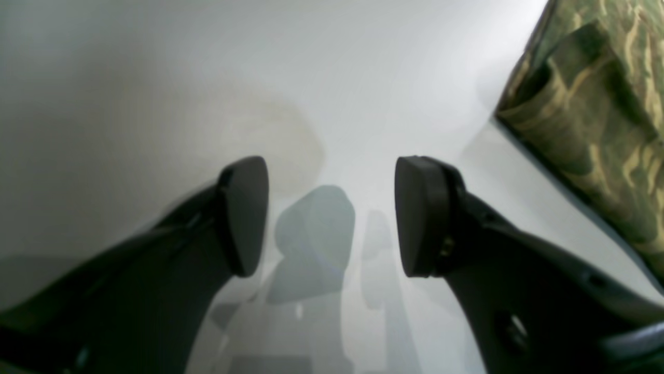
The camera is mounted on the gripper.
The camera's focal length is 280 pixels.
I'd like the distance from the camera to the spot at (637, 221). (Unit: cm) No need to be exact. about 19 cm
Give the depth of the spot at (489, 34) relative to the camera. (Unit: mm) about 191 mm
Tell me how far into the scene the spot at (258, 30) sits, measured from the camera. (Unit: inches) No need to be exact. about 6 in
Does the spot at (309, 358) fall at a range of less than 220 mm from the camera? yes
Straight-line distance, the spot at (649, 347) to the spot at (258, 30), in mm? about 177 mm
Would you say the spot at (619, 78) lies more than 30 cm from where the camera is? no
